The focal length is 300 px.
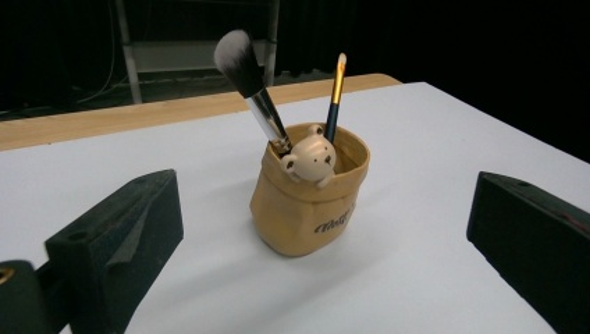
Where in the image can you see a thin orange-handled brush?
(337, 86)

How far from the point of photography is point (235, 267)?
22.0cm

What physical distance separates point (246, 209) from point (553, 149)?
45.6 cm

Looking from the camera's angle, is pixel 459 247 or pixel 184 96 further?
pixel 184 96

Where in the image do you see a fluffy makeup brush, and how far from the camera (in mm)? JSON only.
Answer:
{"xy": [242, 74], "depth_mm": 175}

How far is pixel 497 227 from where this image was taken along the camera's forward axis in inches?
3.22

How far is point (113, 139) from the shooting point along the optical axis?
1.049 ft

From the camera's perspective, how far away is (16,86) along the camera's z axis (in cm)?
135.2

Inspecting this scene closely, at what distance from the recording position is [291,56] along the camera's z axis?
2229 millimetres

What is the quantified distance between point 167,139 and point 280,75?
6.762ft

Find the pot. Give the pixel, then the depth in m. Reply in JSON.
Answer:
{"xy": [311, 205], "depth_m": 0.199}

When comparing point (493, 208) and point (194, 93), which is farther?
point (194, 93)

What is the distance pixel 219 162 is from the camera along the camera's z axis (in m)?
0.314

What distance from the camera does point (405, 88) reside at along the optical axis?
0.553 m

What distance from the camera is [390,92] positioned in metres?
0.527

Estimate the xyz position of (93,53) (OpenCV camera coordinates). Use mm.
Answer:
(-999, -565, 1484)

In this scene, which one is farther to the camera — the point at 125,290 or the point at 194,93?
the point at 194,93

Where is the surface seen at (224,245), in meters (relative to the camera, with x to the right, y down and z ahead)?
(-0.055, 0.060, 0.234)

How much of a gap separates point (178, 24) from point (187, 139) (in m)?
1.404

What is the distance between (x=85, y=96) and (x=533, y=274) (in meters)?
2.085
